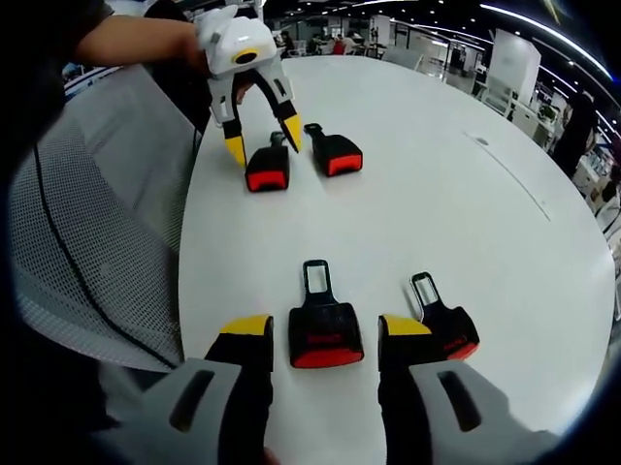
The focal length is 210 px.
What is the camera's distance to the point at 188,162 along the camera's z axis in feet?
1.017

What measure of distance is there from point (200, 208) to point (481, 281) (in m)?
0.342

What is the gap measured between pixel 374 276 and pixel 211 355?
0.477 feet

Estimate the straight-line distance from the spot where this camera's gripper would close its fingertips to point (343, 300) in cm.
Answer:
4.1

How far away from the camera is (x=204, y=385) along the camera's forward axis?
0.155 ft

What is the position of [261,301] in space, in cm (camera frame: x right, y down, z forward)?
(-4.8, 5.9, 16.3)

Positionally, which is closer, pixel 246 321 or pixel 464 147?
pixel 246 321

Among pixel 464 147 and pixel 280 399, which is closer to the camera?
pixel 280 399

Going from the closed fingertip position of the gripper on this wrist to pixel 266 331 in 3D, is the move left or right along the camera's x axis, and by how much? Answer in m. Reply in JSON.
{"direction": "left", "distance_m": 0.029}

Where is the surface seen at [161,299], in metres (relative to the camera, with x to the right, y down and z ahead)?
(-0.155, 0.067, 0.152)

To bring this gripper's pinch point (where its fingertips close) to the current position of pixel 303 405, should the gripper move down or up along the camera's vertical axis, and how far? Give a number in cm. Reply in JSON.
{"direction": "down", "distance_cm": 6.5}

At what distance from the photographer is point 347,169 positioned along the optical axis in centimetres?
25.4

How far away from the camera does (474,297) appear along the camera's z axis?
0.506ft

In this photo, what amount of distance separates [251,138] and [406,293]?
350mm

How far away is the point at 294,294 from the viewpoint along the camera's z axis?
0.549 ft

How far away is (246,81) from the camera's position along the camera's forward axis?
21.0 cm

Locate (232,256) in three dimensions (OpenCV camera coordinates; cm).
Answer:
(-8.5, 2.4, 19.0)

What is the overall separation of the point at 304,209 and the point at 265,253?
66 millimetres

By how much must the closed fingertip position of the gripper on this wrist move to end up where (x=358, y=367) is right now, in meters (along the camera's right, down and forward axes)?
(0.026, 0.041, 0.003)

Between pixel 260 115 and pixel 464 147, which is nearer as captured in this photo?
pixel 464 147

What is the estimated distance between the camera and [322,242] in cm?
19.9

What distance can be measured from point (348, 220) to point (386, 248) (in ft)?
0.164

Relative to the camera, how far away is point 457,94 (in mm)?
672

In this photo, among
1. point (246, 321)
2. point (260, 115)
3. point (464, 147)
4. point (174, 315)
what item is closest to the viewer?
point (246, 321)

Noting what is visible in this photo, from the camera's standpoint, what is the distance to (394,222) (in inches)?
8.41

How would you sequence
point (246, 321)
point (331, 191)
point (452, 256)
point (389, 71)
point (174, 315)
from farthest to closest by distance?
point (389, 71) → point (331, 191) → point (452, 256) → point (174, 315) → point (246, 321)

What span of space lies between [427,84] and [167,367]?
1.193 m
